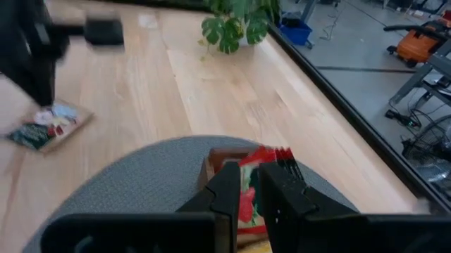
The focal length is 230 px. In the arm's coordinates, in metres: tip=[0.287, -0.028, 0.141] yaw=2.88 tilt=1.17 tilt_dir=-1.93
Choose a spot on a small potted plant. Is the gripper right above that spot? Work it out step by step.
Small potted plant: pixel (234, 29)
Spot straight below the gripper: below the picture
Error right in the picture ~ 0.022 m
Error up in the picture ~ 0.402 m
Picture right, in the arm's axes = (cos(yaw), sin(yaw)) = (cos(2.88), sin(2.88)) = (-0.966, 0.259)
Picture up, in the arm's axes = (-sin(yaw), cos(yaw)) = (-0.259, -0.966)
Move = error right * picture right + error up * picture up = 0.022 * (-0.966, 0.259) + 0.402 * (-0.259, -0.966) = (-0.125, -0.383) m
New position = tip + move = (0.287, -0.028) + (-0.125, -0.383) = (0.162, -0.411) m
Length of the move = sqrt((-0.125)**2 + (-0.383)**2) = 0.403 m
Lined up (within 0.02 m)? 0.403 >= 0.02, so no
